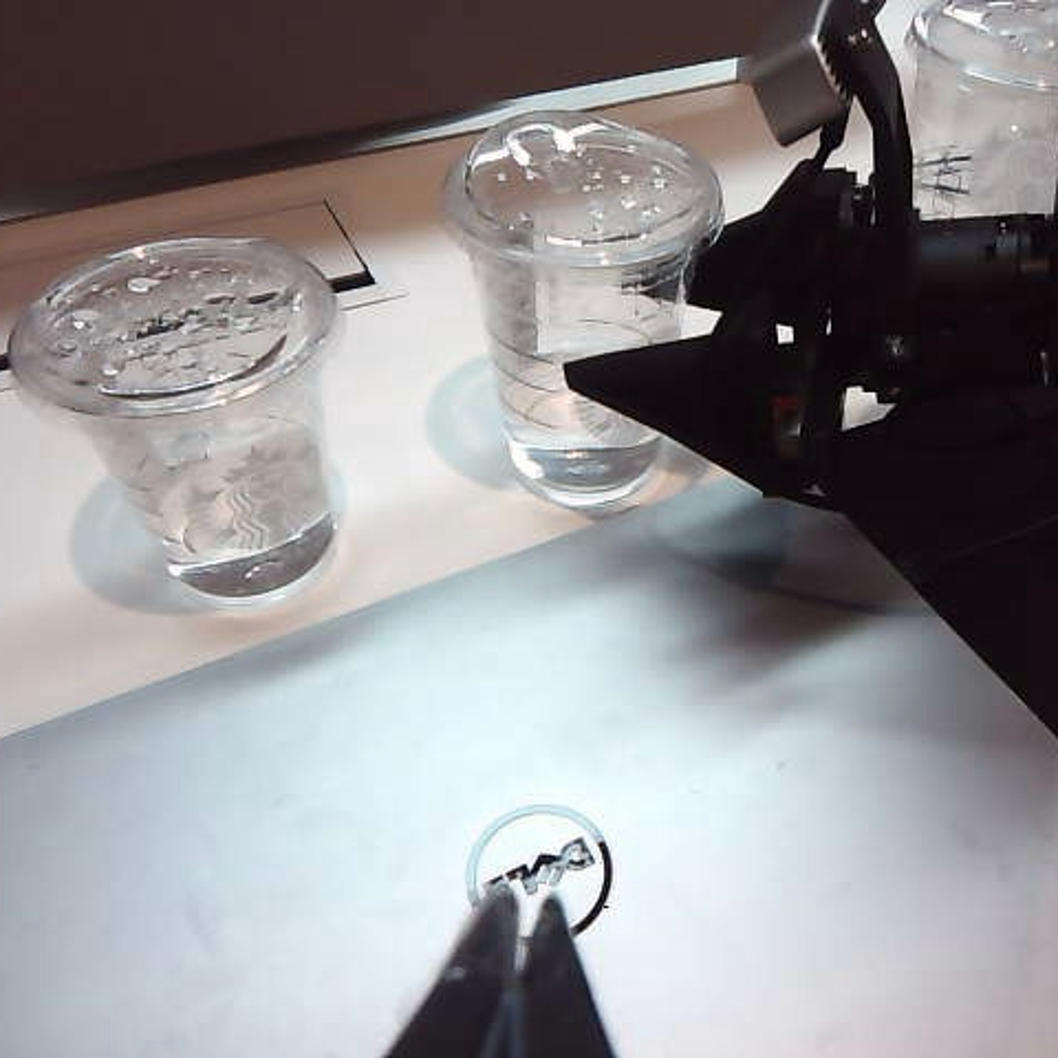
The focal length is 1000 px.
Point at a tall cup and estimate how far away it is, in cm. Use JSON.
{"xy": [583, 214], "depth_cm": 32.5}
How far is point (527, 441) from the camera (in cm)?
38.3
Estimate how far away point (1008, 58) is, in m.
0.37
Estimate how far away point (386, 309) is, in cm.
50.4
